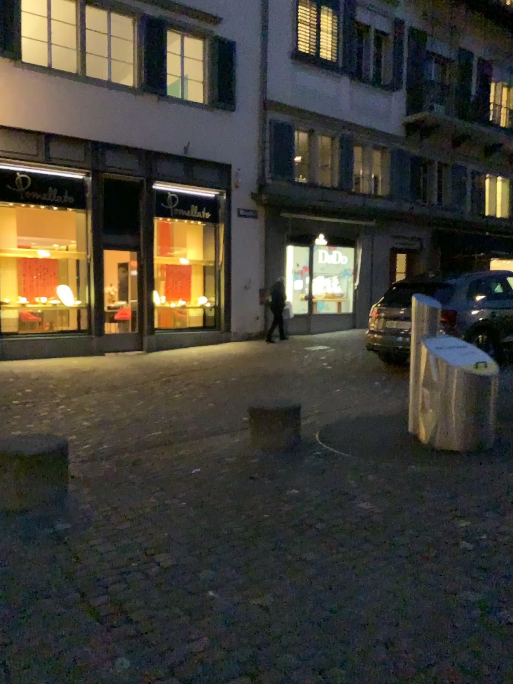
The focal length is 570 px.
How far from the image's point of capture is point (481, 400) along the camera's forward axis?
4.80 m

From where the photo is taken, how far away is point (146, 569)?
9.47ft

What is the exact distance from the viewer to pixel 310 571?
2793mm

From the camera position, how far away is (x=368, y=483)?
4.06 m

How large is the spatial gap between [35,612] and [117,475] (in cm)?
190

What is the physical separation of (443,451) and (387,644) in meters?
2.74

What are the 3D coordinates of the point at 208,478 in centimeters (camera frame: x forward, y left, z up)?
(432, 36, -109)

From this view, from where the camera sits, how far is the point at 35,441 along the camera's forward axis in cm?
413

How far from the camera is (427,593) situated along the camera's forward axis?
2.55 m

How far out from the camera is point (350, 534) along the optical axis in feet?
10.6

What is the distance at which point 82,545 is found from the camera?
3.20 metres

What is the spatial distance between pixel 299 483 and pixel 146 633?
197 centimetres

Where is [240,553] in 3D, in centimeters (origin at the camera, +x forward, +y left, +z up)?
(303, 8, -116)

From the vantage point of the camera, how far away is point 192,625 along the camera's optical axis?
2373mm

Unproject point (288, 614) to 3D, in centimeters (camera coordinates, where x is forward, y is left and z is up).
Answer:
(242, -14, -119)
